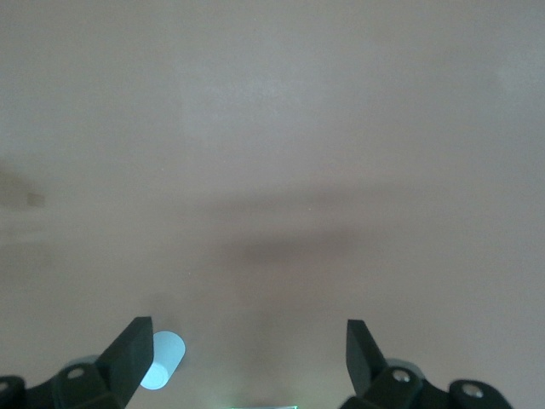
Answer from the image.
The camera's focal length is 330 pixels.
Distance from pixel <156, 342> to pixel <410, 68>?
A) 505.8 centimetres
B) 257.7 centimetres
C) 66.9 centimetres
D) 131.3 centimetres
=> C)
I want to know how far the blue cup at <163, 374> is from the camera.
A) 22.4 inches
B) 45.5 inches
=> A)
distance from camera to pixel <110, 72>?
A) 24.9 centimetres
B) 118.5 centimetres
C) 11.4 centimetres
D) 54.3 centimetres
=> D)
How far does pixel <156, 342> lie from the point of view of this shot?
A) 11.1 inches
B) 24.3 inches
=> B)
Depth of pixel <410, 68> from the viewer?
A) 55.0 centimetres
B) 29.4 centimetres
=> A)
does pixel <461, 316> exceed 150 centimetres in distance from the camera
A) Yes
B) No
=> B)
